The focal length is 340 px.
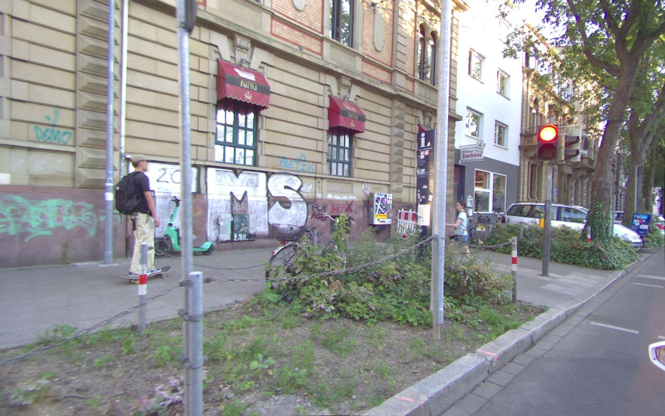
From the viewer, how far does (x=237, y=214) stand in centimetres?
830

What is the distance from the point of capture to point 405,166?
13184 millimetres

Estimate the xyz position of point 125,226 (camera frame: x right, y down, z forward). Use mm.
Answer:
(-2976, 219, 4843)

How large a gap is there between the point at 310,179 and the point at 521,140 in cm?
1729

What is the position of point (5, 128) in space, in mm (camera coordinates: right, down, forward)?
(-5343, -1273, 5535)

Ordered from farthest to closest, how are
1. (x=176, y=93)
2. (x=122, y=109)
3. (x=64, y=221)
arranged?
(x=122, y=109)
(x=64, y=221)
(x=176, y=93)

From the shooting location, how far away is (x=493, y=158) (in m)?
19.0

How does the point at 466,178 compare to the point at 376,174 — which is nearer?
the point at 376,174

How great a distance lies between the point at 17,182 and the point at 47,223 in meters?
0.76

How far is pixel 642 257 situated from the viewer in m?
11.1

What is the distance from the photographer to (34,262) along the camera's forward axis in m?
5.73

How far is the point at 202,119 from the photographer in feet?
25.4

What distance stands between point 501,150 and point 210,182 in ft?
57.0

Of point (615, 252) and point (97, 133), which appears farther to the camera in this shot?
point (615, 252)

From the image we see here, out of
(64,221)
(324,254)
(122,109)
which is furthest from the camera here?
(122,109)

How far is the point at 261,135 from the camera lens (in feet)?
28.7

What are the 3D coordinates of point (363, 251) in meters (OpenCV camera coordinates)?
(0.44, 0.62, 5.33)

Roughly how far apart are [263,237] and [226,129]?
2.75 metres

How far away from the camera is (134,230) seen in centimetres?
493

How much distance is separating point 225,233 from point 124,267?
10.7ft

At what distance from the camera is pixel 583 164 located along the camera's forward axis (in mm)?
28347

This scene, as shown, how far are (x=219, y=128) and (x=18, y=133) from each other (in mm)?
3568

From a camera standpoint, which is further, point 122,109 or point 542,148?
point 542,148
